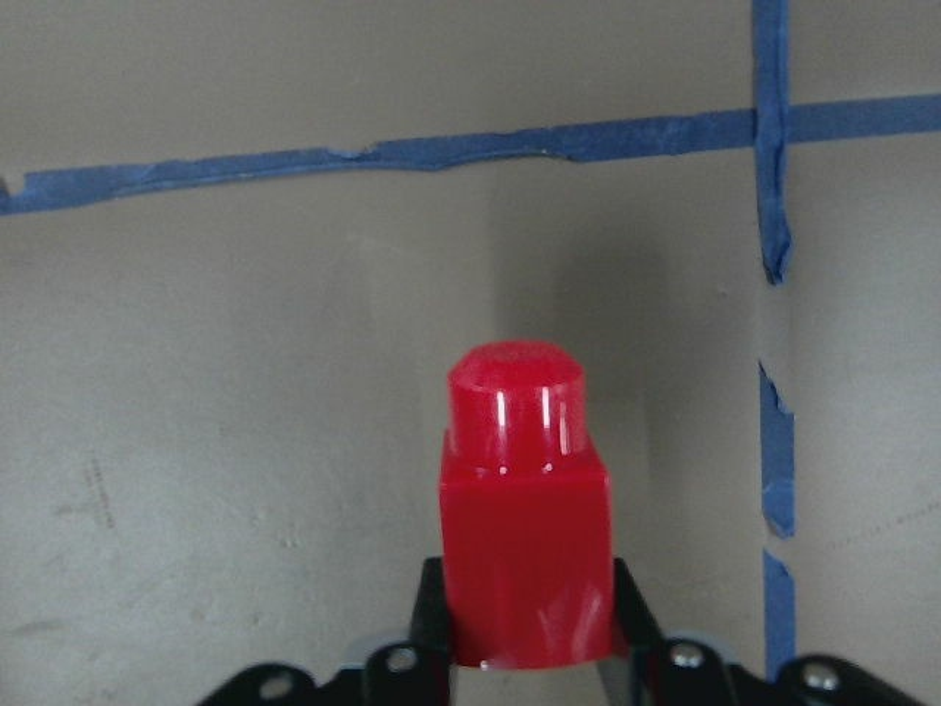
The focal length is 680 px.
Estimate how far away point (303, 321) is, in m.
0.185
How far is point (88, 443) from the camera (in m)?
0.187
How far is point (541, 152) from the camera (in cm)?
18.1
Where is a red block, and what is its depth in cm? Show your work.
Location: (524, 477)
Endpoints: (519, 341), (531, 666)
Apparent span = √((531 − 519)² + (666 − 341)²) = 325 px
Physical span ≈ 6.5 cm
Distance = focal length × physical span / apparent span = 680 × 6.5 / 325 = 13.6 cm
